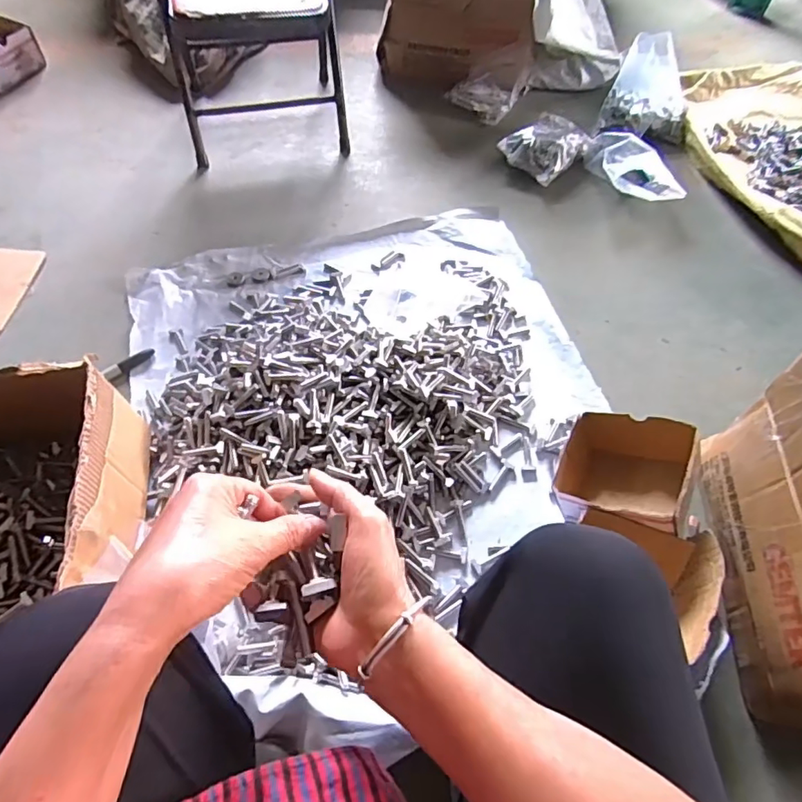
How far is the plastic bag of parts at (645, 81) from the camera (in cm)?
108.4
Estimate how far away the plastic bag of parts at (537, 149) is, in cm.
109.5
